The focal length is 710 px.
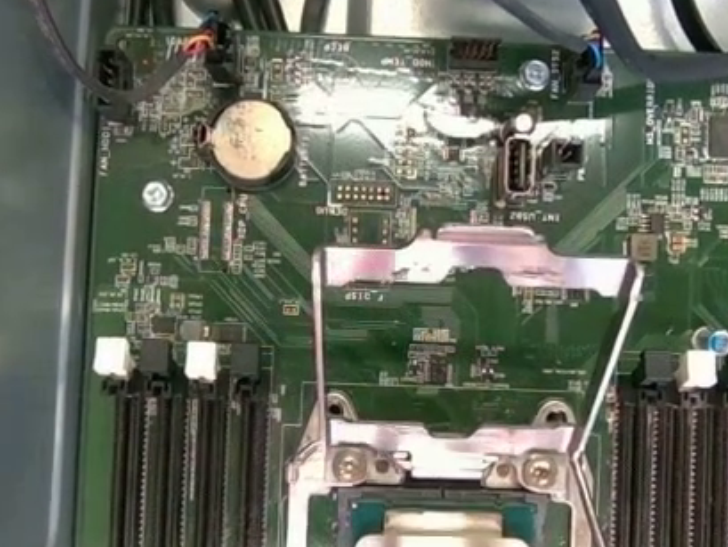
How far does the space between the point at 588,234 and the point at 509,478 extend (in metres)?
0.065

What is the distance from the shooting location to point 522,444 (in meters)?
0.170

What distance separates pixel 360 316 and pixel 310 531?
5.5 cm

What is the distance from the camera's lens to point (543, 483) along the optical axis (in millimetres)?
169

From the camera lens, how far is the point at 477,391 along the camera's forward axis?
0.581ft

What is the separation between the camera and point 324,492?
6.80 inches

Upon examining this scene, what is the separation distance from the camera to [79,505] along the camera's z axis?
174 mm

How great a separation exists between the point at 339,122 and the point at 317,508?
3.85 inches

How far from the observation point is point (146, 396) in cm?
17.2

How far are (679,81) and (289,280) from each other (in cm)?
10.9

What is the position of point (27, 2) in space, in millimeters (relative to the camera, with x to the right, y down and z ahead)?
(-71, -57, 154)

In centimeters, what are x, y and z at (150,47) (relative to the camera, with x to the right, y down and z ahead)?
(-5.5, -5.8, 18.6)

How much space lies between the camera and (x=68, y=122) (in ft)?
0.571

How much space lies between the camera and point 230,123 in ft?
0.583

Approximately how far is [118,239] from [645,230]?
13.5cm

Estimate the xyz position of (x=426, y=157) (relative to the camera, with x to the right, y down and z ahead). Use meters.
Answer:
(0.016, -0.030, 0.183)

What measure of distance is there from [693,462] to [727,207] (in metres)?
0.066

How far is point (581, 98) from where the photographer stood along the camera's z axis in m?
0.182
